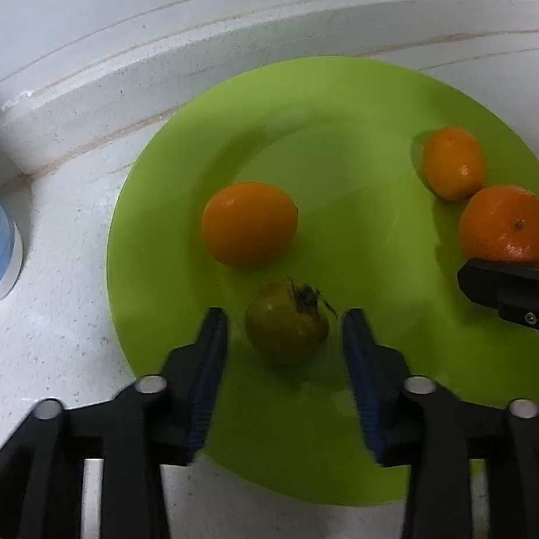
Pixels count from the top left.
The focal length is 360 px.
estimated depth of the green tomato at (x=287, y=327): 11.1 centimetres
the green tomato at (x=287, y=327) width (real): 2.7 centimetres
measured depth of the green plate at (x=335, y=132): 18.6 centimetres
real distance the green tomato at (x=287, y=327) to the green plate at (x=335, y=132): 11.5 centimetres
